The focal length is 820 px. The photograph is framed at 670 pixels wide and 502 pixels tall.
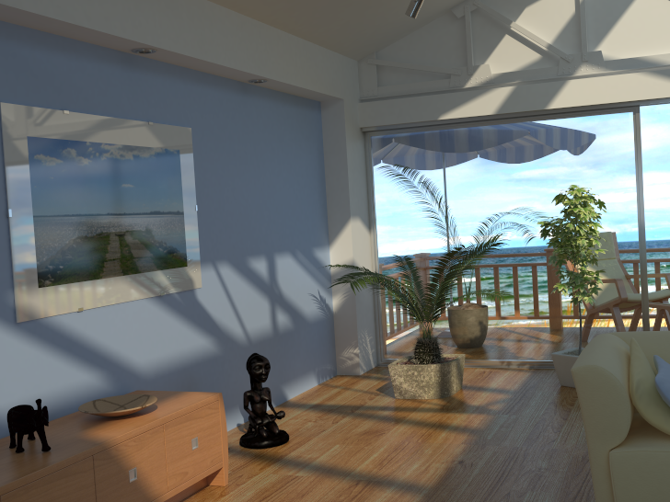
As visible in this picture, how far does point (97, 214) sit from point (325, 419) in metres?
2.02

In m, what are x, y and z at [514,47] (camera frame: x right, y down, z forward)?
(1.40, -1.58, 6.26)

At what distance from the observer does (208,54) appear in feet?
15.3

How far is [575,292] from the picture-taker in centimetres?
561

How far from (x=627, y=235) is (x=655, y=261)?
1983 mm

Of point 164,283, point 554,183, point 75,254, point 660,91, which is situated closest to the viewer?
point 75,254

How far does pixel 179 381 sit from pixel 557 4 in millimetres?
3944

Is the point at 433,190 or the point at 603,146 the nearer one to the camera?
the point at 603,146

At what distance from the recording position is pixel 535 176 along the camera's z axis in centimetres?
628

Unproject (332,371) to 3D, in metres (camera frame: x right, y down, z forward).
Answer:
(-0.02, 0.97, 6.53)

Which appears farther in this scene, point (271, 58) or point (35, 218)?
point (271, 58)

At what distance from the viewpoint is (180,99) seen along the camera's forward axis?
15.6 ft

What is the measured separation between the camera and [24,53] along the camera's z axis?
12.0 feet

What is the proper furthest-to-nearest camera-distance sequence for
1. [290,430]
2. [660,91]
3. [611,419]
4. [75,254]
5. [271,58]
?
1. [660,91]
2. [271,58]
3. [290,430]
4. [75,254]
5. [611,419]

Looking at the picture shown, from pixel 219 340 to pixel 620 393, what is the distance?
2.63m

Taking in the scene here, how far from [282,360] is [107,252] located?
6.46 ft

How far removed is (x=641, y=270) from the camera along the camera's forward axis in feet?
19.7

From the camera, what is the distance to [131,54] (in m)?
4.35

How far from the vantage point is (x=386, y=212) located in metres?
6.80

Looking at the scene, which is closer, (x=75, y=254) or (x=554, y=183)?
(x=75, y=254)

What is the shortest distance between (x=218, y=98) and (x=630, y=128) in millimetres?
3054

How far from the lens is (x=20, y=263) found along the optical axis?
11.8 feet

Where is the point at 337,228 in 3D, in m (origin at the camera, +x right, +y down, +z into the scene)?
(0.02, -0.18, 6.53)
